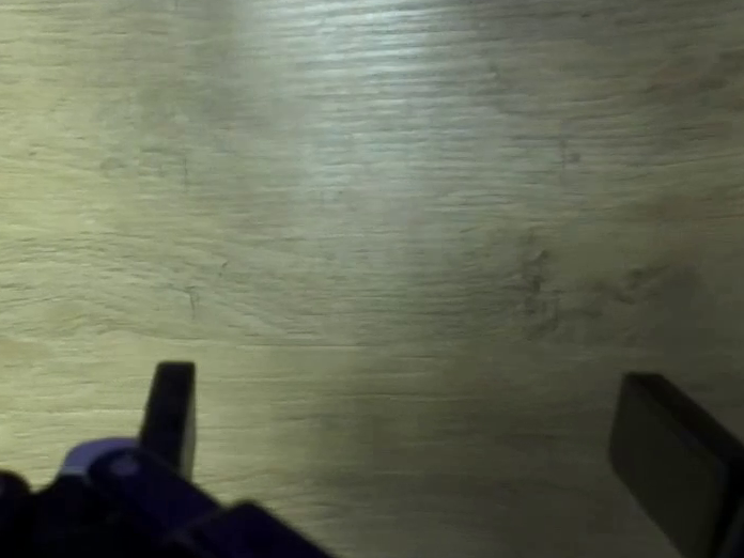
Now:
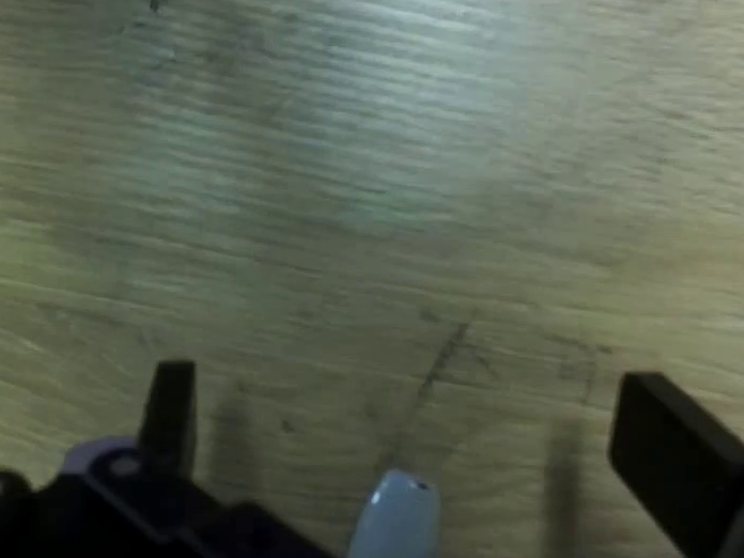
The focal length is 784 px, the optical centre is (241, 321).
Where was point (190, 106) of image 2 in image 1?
[574, 343]
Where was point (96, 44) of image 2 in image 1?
[499, 316]
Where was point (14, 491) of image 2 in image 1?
on the gripper
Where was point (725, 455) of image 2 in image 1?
on the gripper
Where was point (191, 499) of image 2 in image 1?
on the gripper
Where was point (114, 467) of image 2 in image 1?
on the gripper
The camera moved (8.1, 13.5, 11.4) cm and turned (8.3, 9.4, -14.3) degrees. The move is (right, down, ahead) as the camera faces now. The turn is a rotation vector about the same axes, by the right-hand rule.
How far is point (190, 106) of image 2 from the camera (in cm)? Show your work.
Same point in image 1: (574, 343)
Lens distortion: small
Without the rotation = (574, 343) rotated by (-8.3, -9.4, 14.3) degrees = (408, 517)
Parallax in y = 517 - 106 = 411 px
Pixels from centre = 517 - 321 = 196 px
Depth = (focal length * move down - pixels from centre * move ahead) / parallax = (784 * 13.5 - 196 * 11.4) / 411 = (10584 - 2234.4) / 411 = 8349.6 / 411 = 20.3 cm
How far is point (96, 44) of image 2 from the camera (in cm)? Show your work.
Same point in image 1: (499, 316)
Lens distortion: small
Without the rotation = (499, 316) rotated by (-8.3, -9.4, 14.3) degrees = (346, 474)
Parallax in y = 474 - 44 = 430 px
Pixels from centre = 474 - 321 = 153 px
Depth = (focal length * move down - pixels from centre * move ahead) / parallax = (784 * 13.5 - 153 * 11.4) / 430 = (10584 - 1744.2) / 430 = 8839.8 / 430 = 20.6 cm
